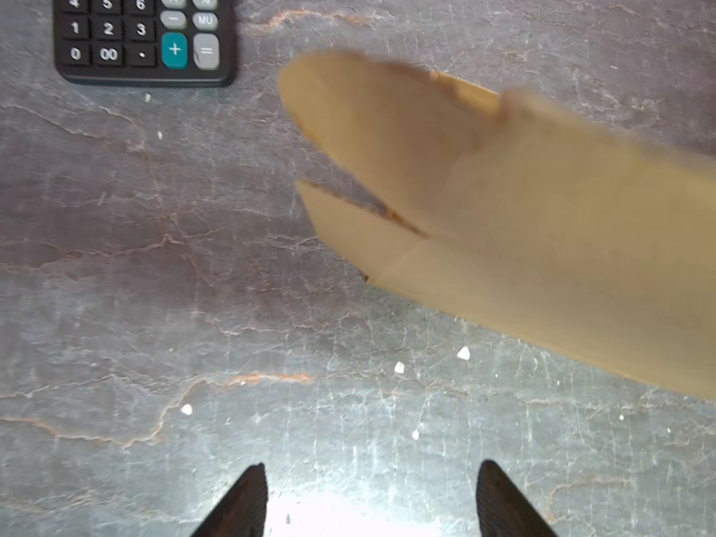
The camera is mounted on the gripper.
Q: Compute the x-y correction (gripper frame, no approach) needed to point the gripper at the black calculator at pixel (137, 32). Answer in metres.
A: left by 0.160 m, then up by 0.127 m
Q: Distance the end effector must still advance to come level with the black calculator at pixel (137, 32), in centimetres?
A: 23.1 cm
